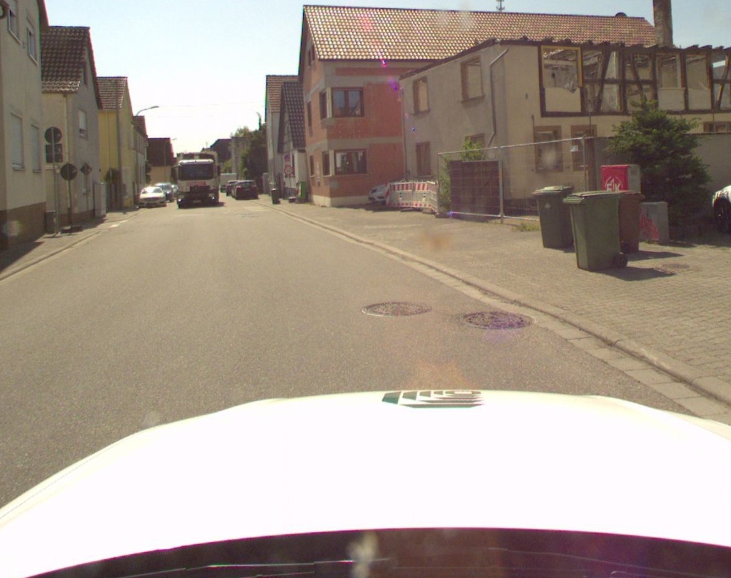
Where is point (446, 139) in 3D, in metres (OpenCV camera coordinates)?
(3.03, -5.36, 21.45)

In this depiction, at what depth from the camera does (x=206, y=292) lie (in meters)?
8.20

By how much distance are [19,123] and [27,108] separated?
4.42 ft

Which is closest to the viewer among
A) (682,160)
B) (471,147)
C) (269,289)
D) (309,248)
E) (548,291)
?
(548,291)

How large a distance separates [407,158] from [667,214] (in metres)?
15.9

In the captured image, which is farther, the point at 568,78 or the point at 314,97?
the point at 314,97

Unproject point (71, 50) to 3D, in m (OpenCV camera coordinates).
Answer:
(-14.14, -11.40, 29.06)

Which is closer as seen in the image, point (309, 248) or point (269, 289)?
point (269, 289)

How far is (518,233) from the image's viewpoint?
1290 centimetres

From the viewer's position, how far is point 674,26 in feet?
76.9

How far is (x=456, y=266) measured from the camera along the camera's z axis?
9.48 m

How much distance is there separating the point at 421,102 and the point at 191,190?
64.0ft

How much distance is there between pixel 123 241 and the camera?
57.2ft

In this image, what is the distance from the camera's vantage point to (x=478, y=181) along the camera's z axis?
59.1 ft

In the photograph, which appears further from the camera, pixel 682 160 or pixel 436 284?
pixel 682 160

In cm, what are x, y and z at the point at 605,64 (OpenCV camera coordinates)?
(798, -721, 1840)

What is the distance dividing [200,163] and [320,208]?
43.8ft

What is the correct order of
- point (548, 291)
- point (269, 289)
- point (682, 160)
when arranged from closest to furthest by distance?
point (548, 291) < point (269, 289) < point (682, 160)

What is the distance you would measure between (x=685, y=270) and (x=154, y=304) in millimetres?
6633

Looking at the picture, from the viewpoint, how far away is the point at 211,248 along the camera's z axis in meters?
13.5

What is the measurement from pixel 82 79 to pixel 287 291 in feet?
89.8

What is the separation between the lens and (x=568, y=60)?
20243mm

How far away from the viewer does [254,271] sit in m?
9.74
